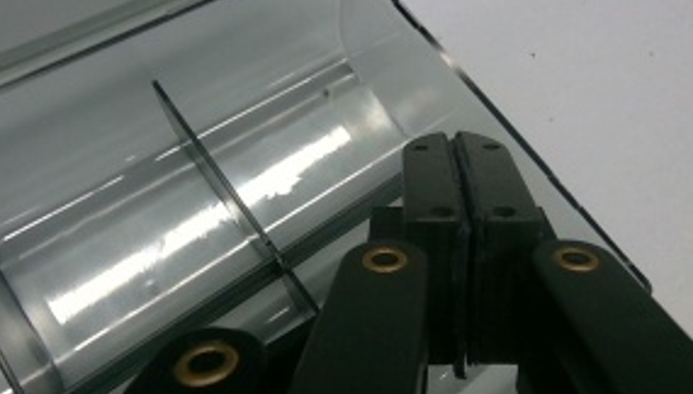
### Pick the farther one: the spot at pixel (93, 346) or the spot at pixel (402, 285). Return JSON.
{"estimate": "spot at pixel (93, 346)"}

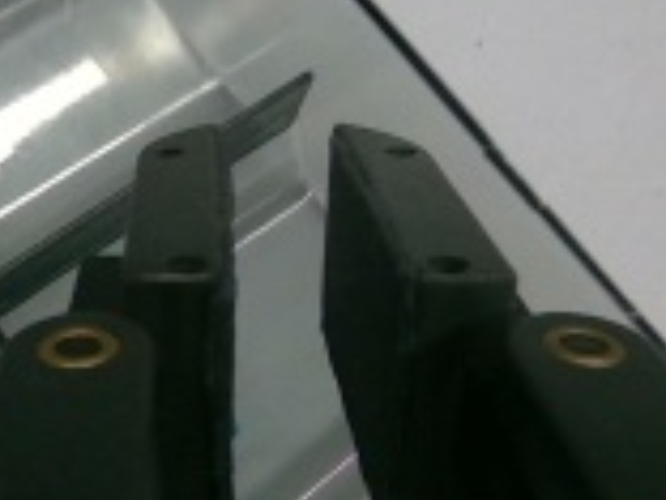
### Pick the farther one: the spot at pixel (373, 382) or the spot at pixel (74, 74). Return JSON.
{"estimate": "spot at pixel (74, 74)"}

